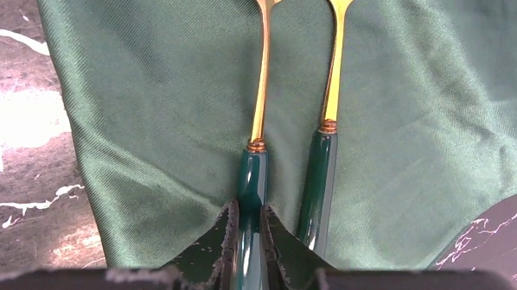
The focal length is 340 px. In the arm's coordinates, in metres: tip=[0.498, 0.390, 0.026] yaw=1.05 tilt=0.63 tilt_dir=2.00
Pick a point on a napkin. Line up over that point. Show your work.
Napkin: at (146, 83)
Where the gripper would land: (249, 208)
Error right in the image ≈ -0.036 m
Error up in the image ≈ 0.055 m
Image right, in the arm's axes = (cos(yaw), sin(yaw)) = (cos(1.05), sin(1.05)) = (0.498, 0.867)
Image up, in the arm's axes = (-sin(yaw), cos(yaw)) = (-0.867, 0.498)
Move = error right × image right + error up × image up = -0.036 × (0.498, 0.867) + 0.055 × (-0.867, 0.498) = (-0.066, -0.004) m
Goal = tip + move = (0.498, 0.390) + (-0.066, -0.004) = (0.432, 0.386) m
Length of the move = √((-0.066)² + (-0.004)²) = 0.066 m
Already lined up (within 0.02 m)? 0.066 ≥ 0.02, so no
